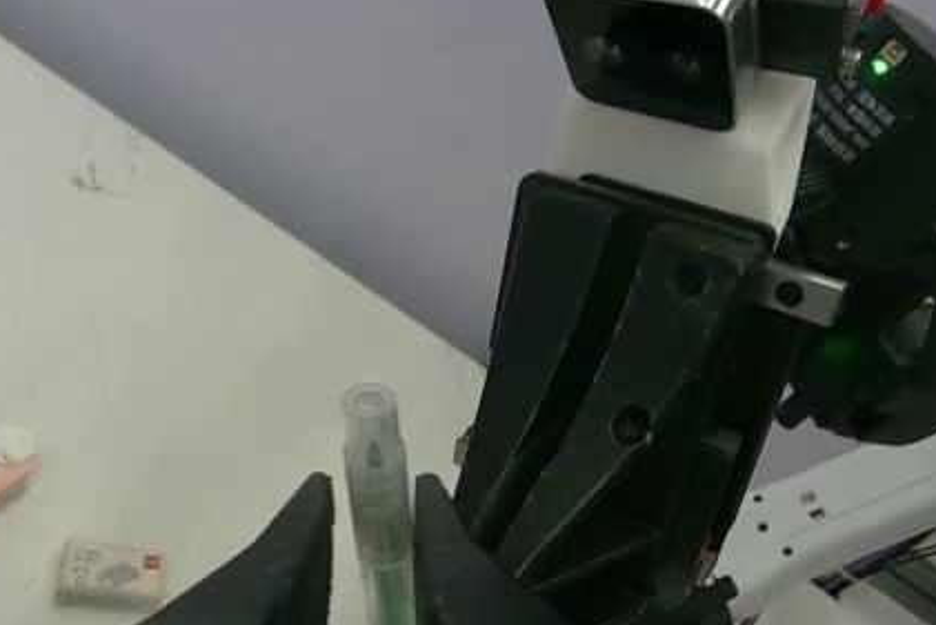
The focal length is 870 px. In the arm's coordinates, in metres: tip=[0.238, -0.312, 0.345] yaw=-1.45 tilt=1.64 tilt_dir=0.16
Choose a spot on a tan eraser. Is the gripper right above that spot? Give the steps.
Tan eraser: pixel (112, 570)
Going straight down, the gripper lands: below the picture
Offset right in the picture ≈ -0.007 m
Offset up in the picture ≈ 0.182 m
Picture right, in the arm's axes = (cos(yaw), sin(yaw)) = (cos(-1.45), sin(-1.45)) = (0.121, -0.993)
Picture up, in the arm's axes = (-sin(yaw), cos(yaw)) = (0.993, 0.121)
Move = offset right × picture right + offset up × picture up = -0.007 × (0.121, -0.993) + 0.182 × (0.993, 0.121) = (0.180, 0.029) m
Goal = tip + move = (0.238, -0.312) + (0.180, 0.029) = (0.418, -0.283) m
Length of the move = √(0.180² + 0.029²) = 0.182 m
Lined up (within 0.02 m)? 0.182 ≥ 0.02, so no
